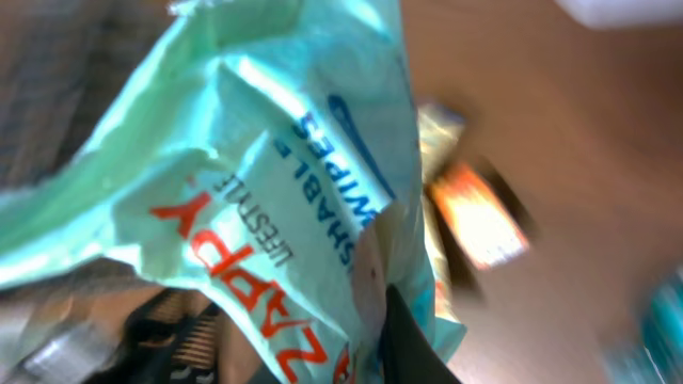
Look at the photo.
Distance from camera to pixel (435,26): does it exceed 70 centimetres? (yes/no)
no
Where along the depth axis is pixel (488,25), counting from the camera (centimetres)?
38.1 centimetres or so.
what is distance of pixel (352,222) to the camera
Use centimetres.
Roughly 8.2 centimetres from the viewpoint.
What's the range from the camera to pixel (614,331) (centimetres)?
It's roughly 27.5 centimetres from the lens.
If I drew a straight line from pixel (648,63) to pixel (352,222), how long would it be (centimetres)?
Roughly 35.9 centimetres in a straight line.
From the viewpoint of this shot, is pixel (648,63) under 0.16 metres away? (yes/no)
no
